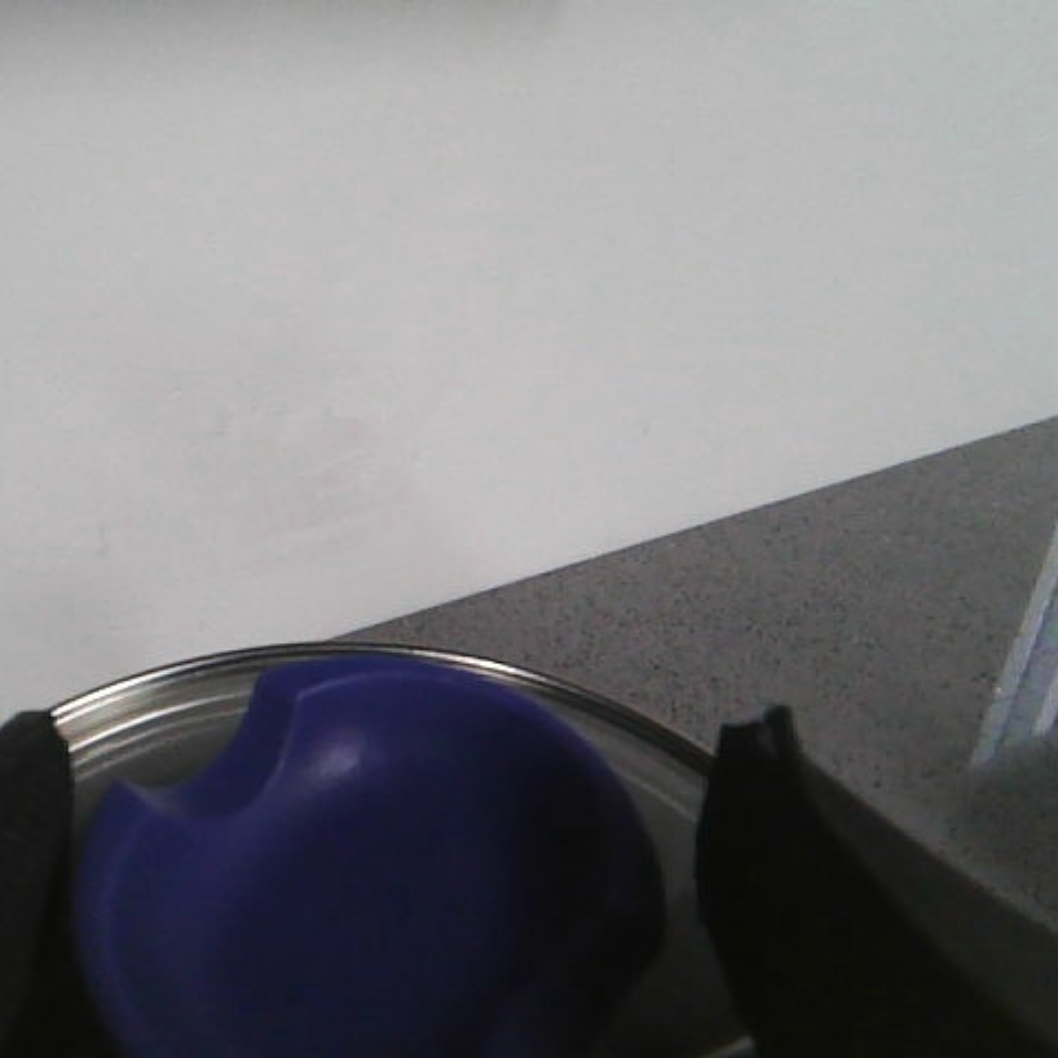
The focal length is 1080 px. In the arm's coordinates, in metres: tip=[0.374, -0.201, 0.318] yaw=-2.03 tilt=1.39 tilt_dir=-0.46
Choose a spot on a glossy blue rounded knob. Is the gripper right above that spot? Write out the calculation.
Glossy blue rounded knob: pixel (408, 869)
Spot straight below the gripper: (388, 851)
Offset right in the picture ≈ 0.002 m
Offset up in the picture ≈ -0.001 m
Picture right, in the arm's axes = (cos(yaw), sin(yaw)) = (cos(-2.03), sin(-2.03)) = (-0.443, -0.896)
Picture up, in the arm's axes = (-sin(yaw), cos(yaw)) = (0.896, -0.443)
Move = offset right * picture right + offset up * picture up = 0.002 * (-0.443, -0.896) + (-0.001) * (0.896, -0.443) = (-0.002, -0.001) m
New position = tip + move = (0.374, -0.201) + (-0.002, -0.001) = (0.372, -0.202) m
Length of the move = sqrt((-0.002)^2 + (-0.001)^2) = 0.002 m
Lined up (within 0.02 m)? 0.002 < 0.02, so yes
